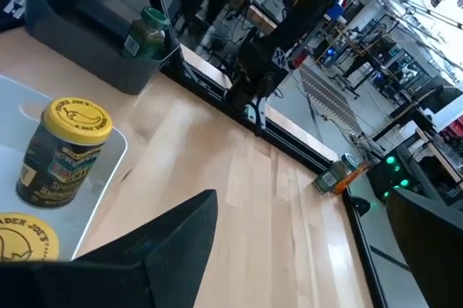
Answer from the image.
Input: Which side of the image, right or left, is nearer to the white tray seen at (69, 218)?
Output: Left.
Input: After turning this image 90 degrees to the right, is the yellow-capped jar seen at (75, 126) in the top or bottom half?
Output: Top.
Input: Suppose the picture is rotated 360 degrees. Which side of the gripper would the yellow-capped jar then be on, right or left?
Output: Left.
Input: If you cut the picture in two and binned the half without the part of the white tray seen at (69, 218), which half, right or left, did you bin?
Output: Right.
